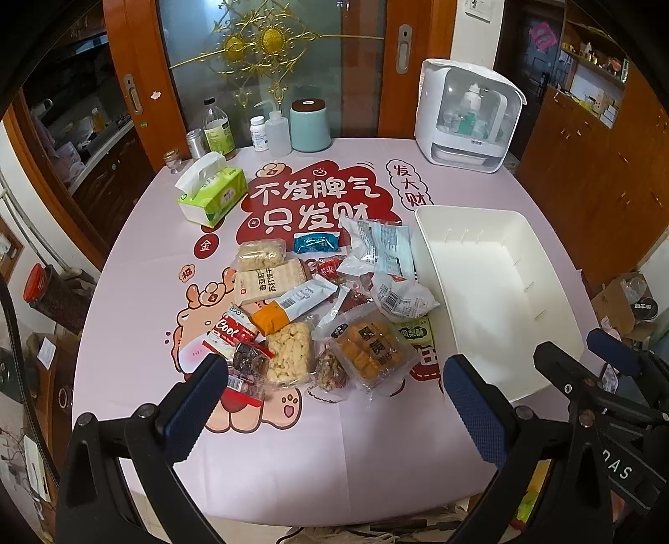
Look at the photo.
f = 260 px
What's the 3D distance the spot at pixel <334, 101> to the spot at pixel <336, 128>? A rough figure will do. Use a full sentence.
=> The distance separating the spot at pixel <334, 101> and the spot at pixel <336, 128> is roughly 10 cm.
Checking: how far is the spot at pixel <336, 128> from my camera right now? A rough figure will do. Use a full sentence.
=> The camera is separated from the spot at pixel <336, 128> by 72 cm.
Please identify which of the spot at pixel <334, 101> and the spot at pixel <478, 480> is nearest the camera. Use a full sentence.
=> Of the spot at pixel <334, 101> and the spot at pixel <478, 480>, the lower depth value goes to the spot at pixel <478, 480>.
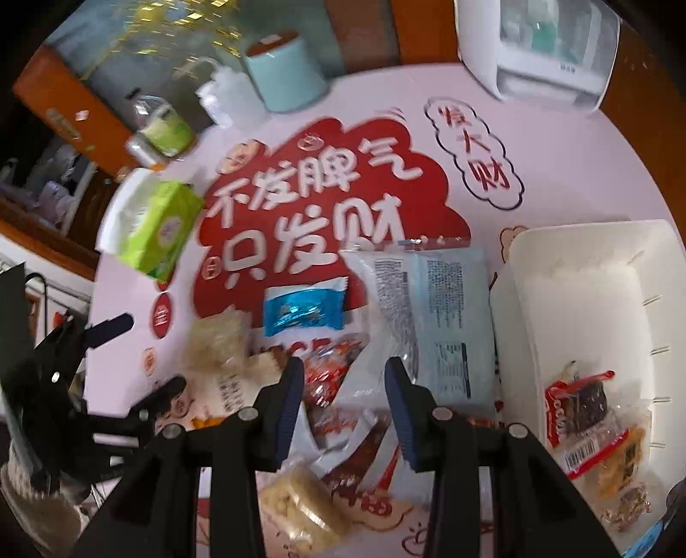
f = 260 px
What's the 3D distance the spot at pixel <215, 288> to the spot at pixel <431, 252>? A rough figure will do. Use a full sentence.
=> The distance separating the spot at pixel <215, 288> and the spot at pixel <431, 252> is roughly 24 cm.
Checking: how far is the spot at pixel <215, 288> from my camera right now? A rough figure will do. Use a full sentence.
=> The camera is separated from the spot at pixel <215, 288> by 28 cm.
Please identify which of the spot at pixel <227, 268> and the spot at pixel <325, 518> is nearest the camera. Use a full sentence.
=> Of the spot at pixel <227, 268> and the spot at pixel <325, 518>, the lower depth value goes to the spot at pixel <325, 518>.
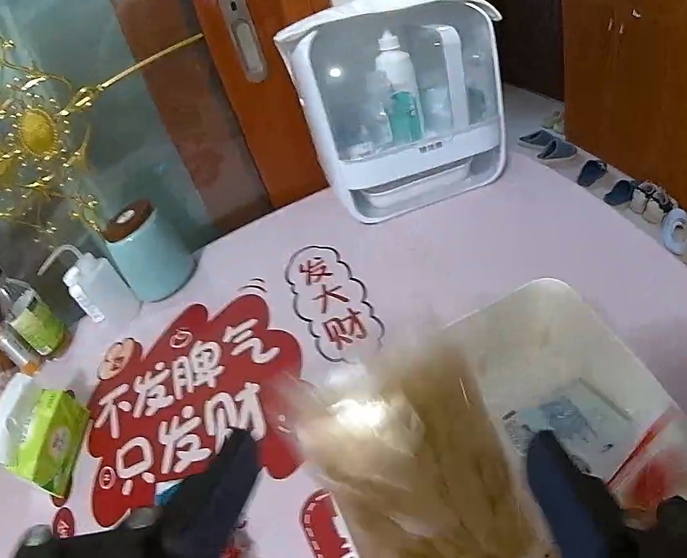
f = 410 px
What's the 3D distance the spot at pixel <618, 145> to the spot at pixel <619, 436>? A rough figure will do. Use a full sentence.
=> The distance separating the spot at pixel <618, 145> and the spot at pixel <619, 436> is roughly 197 cm.
Checking: how far is the spot at pixel <345, 36> from my camera right now? A rough figure will do. Use a full sentence.
=> The camera is separated from the spot at pixel <345, 36> by 44 cm.
Please identify which of the spot at pixel <423, 145> and the spot at pixel <566, 62> is nearest the camera. Use a full sentence.
=> Of the spot at pixel <423, 145> and the spot at pixel <566, 62>, the lower depth value goes to the spot at pixel <423, 145>.
